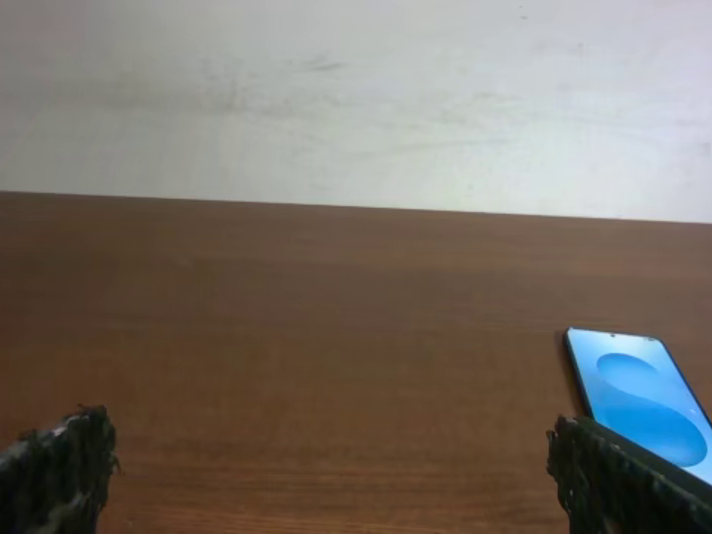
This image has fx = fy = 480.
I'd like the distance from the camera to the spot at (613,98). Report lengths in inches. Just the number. 21.8
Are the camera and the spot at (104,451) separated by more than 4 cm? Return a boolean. true
